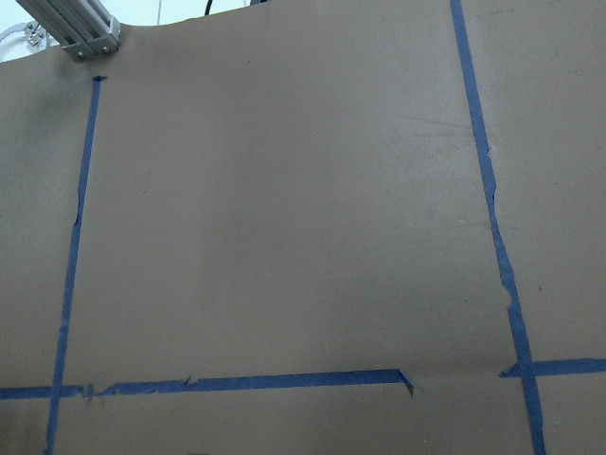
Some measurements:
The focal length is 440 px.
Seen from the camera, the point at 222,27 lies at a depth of 19.3 inches.
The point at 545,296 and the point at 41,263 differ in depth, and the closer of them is the point at 545,296.
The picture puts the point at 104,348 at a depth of 15.7 inches.
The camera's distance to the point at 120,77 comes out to 19.7 inches.
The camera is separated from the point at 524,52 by 15.7 inches.
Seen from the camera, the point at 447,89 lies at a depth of 15.9 inches.
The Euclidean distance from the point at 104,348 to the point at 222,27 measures 14.1 inches.
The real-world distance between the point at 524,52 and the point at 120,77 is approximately 16.7 inches.
